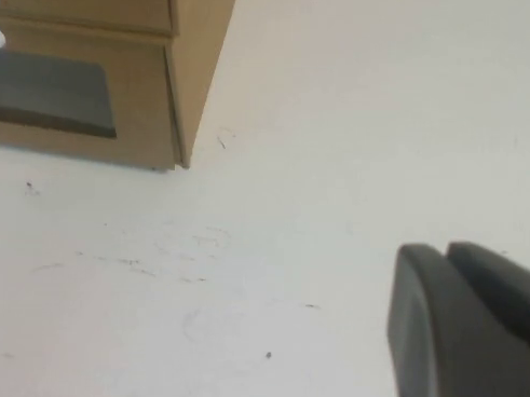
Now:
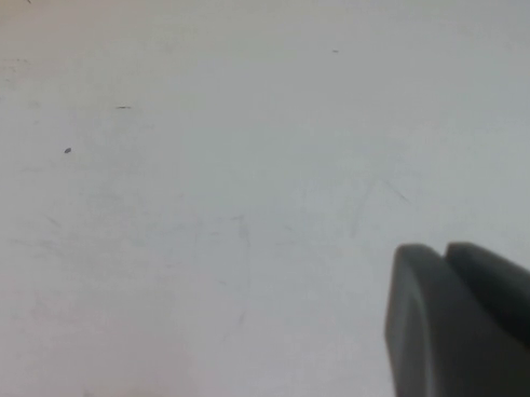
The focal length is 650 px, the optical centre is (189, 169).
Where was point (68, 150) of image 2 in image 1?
[269, 354]
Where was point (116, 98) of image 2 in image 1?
[304, 291]
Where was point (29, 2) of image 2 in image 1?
[223, 146]
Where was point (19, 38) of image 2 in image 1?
[219, 198]
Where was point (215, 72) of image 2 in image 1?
[391, 265]
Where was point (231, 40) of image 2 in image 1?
[406, 219]
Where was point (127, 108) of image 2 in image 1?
[315, 305]
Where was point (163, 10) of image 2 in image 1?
[343, 167]
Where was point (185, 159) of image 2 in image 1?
[364, 377]
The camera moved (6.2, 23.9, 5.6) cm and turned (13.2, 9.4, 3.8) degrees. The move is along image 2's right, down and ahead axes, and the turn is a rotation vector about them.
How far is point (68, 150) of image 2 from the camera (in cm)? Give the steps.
Same point in image 1: (269, 354)
Lens distortion: small
With the camera's turn undone = (269, 354) rotated by (-13.2, -9.4, -3.8) degrees = (183, 525)
Shift in y = 525 - 150 = 375 px
Pixels from centre = 525 - 169 = 356 px
Depth = (focal length × move down - pixels from centre × move ahead) / shift = (650 × 23.9 - 356 × 5.6) / 375 = (15535 - 1993.6) / 375 = 13541.4 / 375 = 36.1 cm
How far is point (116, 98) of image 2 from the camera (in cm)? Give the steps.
Same point in image 1: (304, 291)
Lens distortion: small
With the camera's turn undone = (304, 291) rotated by (-13.2, -9.4, -3.8) degrees = (214, 448)
Shift in y = 448 - 98 = 350 px
Pixels from centre = 448 - 169 = 279 px
Depth = (focal length × move down - pixels from centre × move ahead) / shift = (650 × 23.9 - 279 × 5.6) / 350 = (15535 - 1562.4) / 350 = 13972.6 / 350 = 39.9 cm
